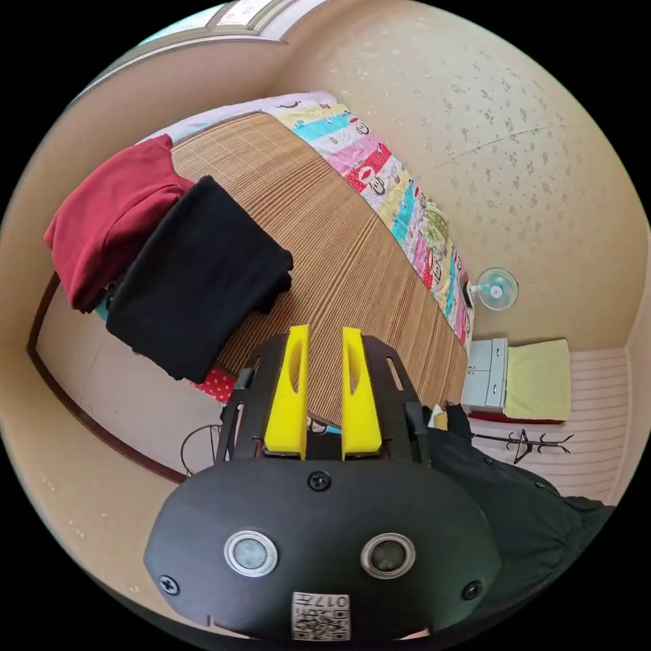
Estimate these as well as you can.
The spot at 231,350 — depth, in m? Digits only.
0.451
